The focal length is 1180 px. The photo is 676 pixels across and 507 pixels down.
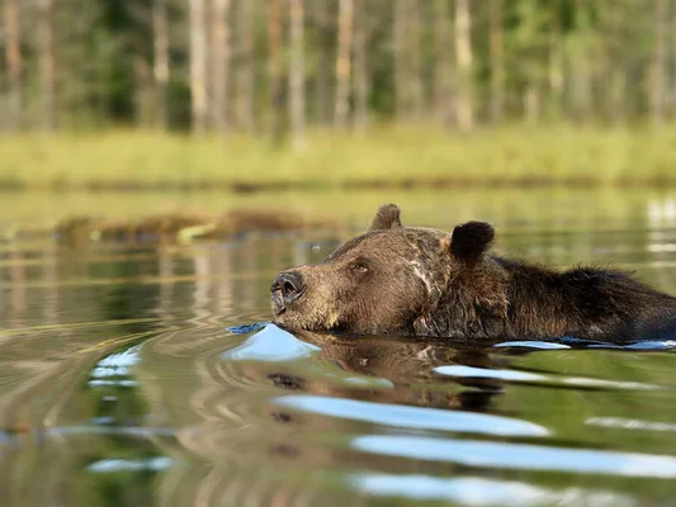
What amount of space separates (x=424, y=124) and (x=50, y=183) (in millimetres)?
28056

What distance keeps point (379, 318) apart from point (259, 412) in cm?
268

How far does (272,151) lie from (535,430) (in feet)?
119

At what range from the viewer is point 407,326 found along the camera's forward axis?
752cm

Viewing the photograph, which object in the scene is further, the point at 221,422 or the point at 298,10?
the point at 298,10

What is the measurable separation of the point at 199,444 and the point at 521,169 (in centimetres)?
3502

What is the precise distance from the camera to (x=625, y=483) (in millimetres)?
3685

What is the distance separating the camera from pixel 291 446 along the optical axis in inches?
169

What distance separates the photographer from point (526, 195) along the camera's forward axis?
3113 cm

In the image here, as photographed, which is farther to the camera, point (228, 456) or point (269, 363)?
point (269, 363)

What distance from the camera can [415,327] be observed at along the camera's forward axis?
749 centimetres

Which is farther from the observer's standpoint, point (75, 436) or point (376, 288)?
point (376, 288)

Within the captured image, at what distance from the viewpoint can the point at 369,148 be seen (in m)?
40.2

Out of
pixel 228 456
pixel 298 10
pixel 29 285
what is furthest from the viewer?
pixel 298 10

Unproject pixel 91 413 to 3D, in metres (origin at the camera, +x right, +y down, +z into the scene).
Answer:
(-1.06, 0.69, 5.07)

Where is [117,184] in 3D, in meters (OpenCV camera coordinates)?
(-7.16, -2.24, 38.18)

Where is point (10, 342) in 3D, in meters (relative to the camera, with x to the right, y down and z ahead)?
(-2.12, 0.58, 7.62)

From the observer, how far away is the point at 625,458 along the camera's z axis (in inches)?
159

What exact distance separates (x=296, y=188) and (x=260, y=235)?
19273 millimetres

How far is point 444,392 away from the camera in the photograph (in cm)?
538

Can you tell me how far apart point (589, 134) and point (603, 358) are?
34156 mm

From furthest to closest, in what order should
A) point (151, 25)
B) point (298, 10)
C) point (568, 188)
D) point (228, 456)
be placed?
point (151, 25)
point (298, 10)
point (568, 188)
point (228, 456)

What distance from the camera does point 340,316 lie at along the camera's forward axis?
761 cm
